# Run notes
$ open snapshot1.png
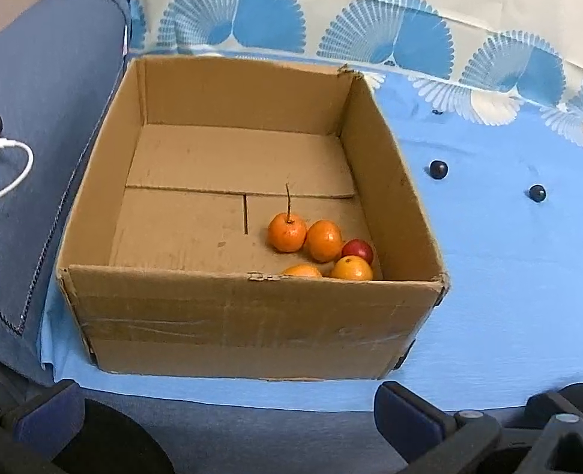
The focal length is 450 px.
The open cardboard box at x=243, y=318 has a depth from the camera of 12.4 inches.
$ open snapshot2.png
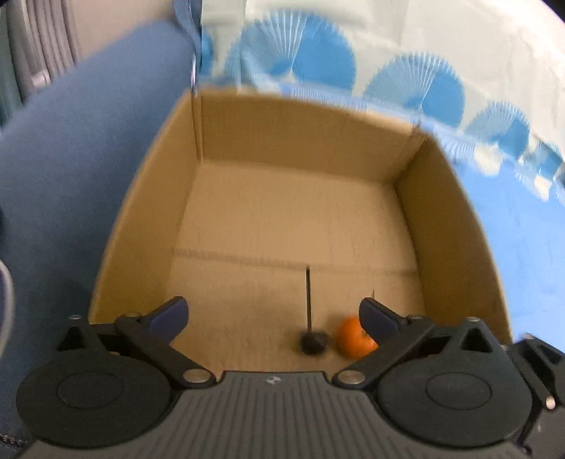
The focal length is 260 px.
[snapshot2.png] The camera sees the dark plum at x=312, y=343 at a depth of 8.1 inches.
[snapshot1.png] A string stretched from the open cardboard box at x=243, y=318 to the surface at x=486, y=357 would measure 10.6 inches.
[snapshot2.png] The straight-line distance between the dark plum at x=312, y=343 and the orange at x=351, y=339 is 1.3 inches.
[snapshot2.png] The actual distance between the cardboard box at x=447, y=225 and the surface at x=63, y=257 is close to 13.7 inches.
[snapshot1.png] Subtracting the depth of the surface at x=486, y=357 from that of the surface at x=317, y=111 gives 5.9 inches.
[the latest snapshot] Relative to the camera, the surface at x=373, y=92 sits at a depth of 18.4 inches.
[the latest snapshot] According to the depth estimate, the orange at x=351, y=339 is 7.7 inches from the camera.
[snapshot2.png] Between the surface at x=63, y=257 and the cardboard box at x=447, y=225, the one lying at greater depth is the cardboard box at x=447, y=225.
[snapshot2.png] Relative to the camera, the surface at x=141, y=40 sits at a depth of 11.8 inches.
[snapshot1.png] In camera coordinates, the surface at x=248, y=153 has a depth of 21.5 inches.
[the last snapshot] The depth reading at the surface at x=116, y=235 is 5.3 inches.
